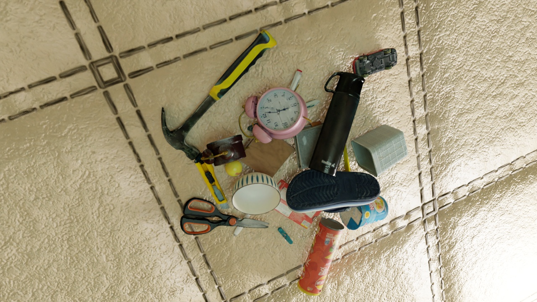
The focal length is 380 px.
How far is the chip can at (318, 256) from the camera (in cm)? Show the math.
Opposite edges: (334, 219), (307, 294)
True size parallel to the image plane ≈ 22.4 cm
Apparent size = √((334 − 307)² + (294 − 219)²) = 80 px
Depth = focal length × true size ÷ apparent size = 380 × 22.4 ÷ 80 = 106.4 cm
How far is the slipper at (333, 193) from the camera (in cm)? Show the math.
Opposite edges: (286, 192), (379, 184)
True size parallel to the image plane ≈ 24.0 cm
Apparent size = √((379 − 286)² + (192 − 184)²) = 93 px
Depth = focal length × true size ÷ apparent size = 380 × 24.0 ÷ 93 = 98.1 cm
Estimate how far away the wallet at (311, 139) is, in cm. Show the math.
Opposite edges: (295, 149), (347, 149)
True size parallel to the image plane ≈ 12.9 cm
Apparent size = 347 − 295 = 52 px
Depth = focal length × true size ÷ apparent size = 380 × 12.9 ÷ 52 = 94.3 cm
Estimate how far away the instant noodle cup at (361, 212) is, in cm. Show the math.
Opposite edges: (343, 223), (387, 204)
True size parallel to the image plane ≈ 13.4 cm
Apparent size = √((387 − 343)² + (223 − 204)²) = 48 px
Depth = focal length × true size ÷ apparent size = 380 × 13.4 ÷ 48 = 106.1 cm
